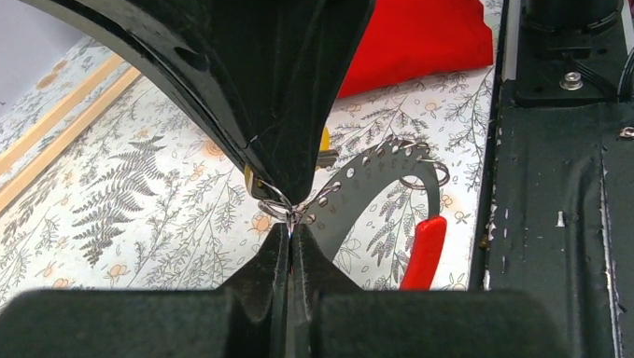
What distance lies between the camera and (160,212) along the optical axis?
0.36m

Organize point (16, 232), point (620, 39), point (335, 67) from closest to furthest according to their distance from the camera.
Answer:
point (335, 67)
point (620, 39)
point (16, 232)

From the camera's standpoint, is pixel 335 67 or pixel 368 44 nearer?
pixel 335 67

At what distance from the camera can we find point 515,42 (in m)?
0.35

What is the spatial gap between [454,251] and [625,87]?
164 millimetres

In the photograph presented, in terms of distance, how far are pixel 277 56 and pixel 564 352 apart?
0.10m

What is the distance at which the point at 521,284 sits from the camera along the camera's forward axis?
0.747 feet

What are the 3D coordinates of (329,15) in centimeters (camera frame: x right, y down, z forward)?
(0.4, -5.0, 12.2)

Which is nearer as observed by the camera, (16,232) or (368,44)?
(368,44)

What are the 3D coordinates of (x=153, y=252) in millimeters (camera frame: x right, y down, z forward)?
(-136, 61, 328)

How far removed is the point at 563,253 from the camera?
23.2 cm

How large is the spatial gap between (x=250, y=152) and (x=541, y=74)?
0.907 feet

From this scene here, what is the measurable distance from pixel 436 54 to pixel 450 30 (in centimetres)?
2.5

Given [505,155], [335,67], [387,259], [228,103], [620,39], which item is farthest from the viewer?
[620,39]

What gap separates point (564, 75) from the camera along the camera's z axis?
299 mm

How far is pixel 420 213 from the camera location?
0.904 ft

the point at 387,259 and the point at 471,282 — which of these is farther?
the point at 387,259

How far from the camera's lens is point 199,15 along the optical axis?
8.1 centimetres

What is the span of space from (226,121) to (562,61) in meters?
0.30

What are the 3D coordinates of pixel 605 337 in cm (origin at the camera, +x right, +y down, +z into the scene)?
(14.0, 7.7, 20.0)

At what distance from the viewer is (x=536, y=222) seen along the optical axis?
0.25 meters

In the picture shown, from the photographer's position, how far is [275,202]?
0.15 meters

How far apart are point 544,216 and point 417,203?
0.251 feet
